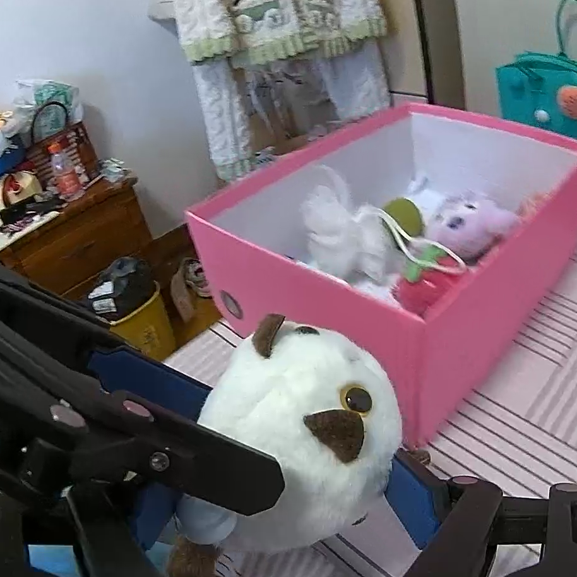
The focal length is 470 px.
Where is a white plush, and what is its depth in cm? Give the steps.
Pixel: (260, 404)
Endpoints: (272, 551), (322, 329)
Size in pixels = √((322 - 272)² + (551 - 329)²) = 228 px
True size ≈ 7.7 cm
Distance = focal length × true size / size in pixels = 470 × 7.7 / 228 = 15.9 cm
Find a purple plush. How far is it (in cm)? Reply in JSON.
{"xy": [467, 224], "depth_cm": 37.2}
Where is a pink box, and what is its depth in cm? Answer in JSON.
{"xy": [432, 341], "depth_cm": 21.8}
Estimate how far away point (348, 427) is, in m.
0.142
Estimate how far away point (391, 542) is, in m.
0.244
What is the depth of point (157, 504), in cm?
12.1
